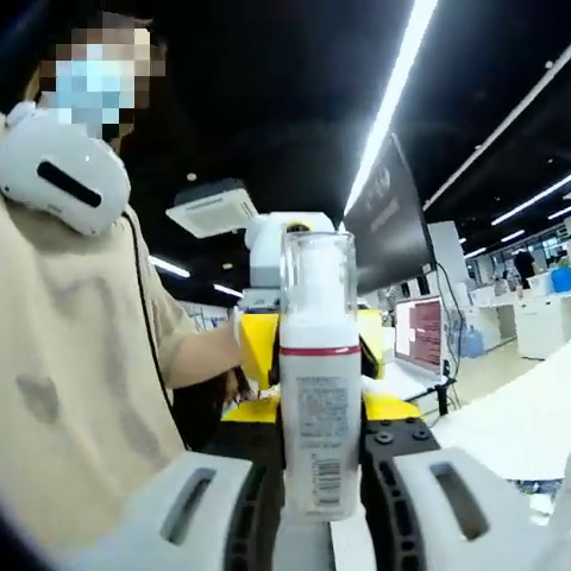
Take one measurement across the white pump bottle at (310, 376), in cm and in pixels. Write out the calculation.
True size ≈ 2.9 cm
Edge pixels: (280, 378), (360, 375)
Size in the image = √((360 - 280)² + (378 - 375)²) = 80 px
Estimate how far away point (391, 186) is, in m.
0.594
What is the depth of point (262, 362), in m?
0.095
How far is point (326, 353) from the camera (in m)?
0.084
